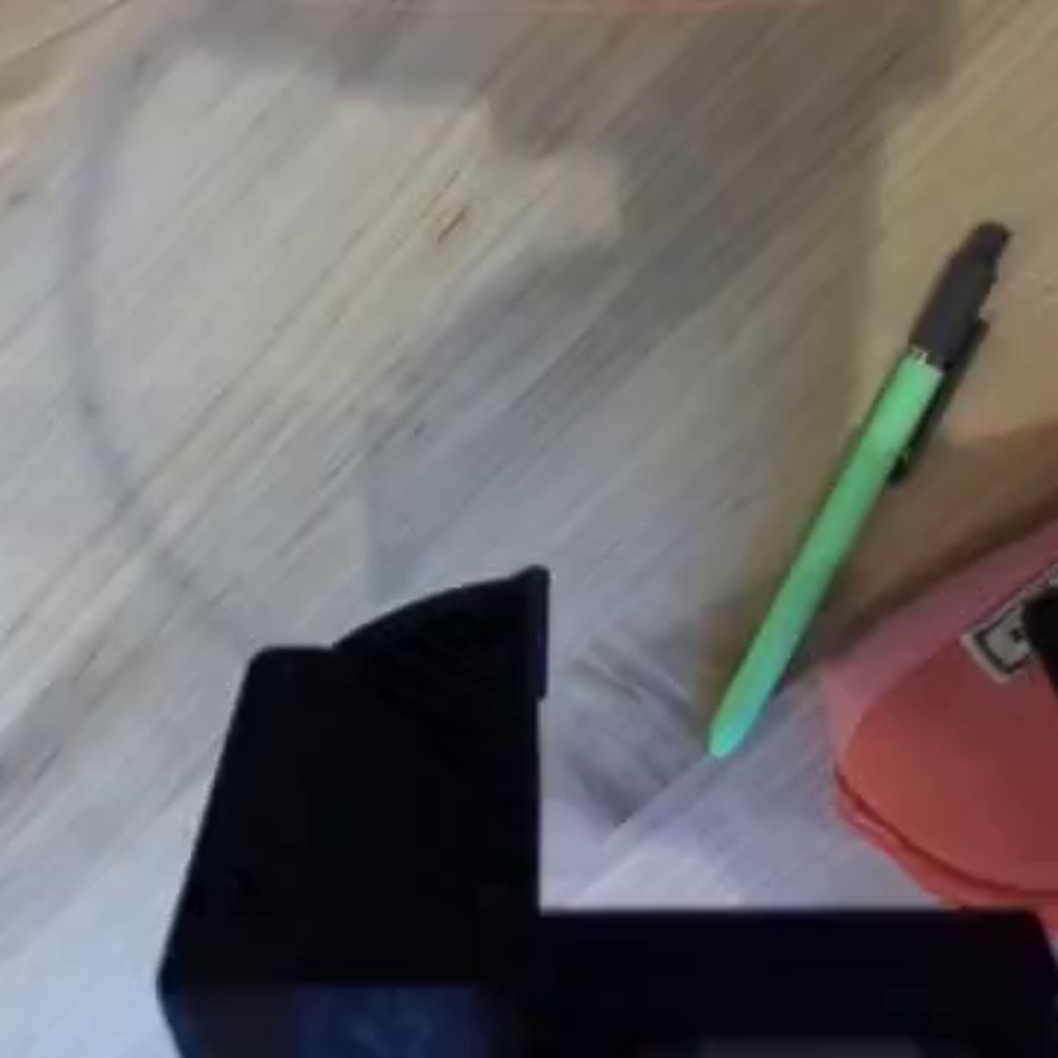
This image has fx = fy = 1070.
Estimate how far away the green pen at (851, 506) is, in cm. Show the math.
Physical size ≈ 14.7 cm
Edges: (717, 755), (1002, 228)
Size in the image = √((1002 - 717)² + (755 - 228)²) = 599 px
Distance = focal length × physical size / size in the image = 1070 × 14.7 / 599 = 26.3 cm
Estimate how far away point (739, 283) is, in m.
0.26
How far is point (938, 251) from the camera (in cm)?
25.3
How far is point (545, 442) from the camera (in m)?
0.27
